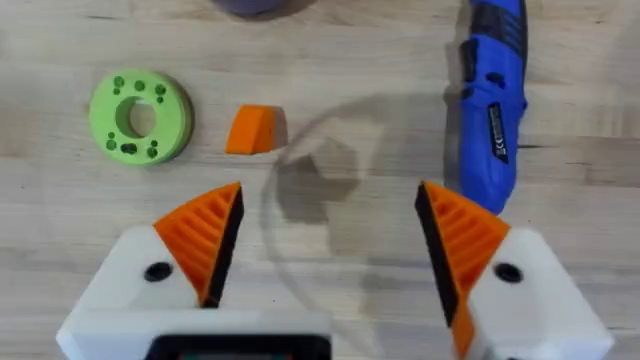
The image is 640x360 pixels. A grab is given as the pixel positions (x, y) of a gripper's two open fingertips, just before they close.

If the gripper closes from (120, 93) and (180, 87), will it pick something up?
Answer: No

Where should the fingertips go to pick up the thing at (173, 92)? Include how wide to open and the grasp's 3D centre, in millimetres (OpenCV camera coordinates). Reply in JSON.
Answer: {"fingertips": [[150, 59], [150, 121]], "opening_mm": 58, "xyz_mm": [-164, -80, 346]}

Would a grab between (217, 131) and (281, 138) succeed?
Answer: Yes

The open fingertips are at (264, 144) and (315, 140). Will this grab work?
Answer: No

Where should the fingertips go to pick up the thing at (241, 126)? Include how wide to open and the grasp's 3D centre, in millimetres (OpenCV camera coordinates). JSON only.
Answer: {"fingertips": [[222, 126], [277, 131]], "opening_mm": 44, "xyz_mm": [-60, -37, 293]}

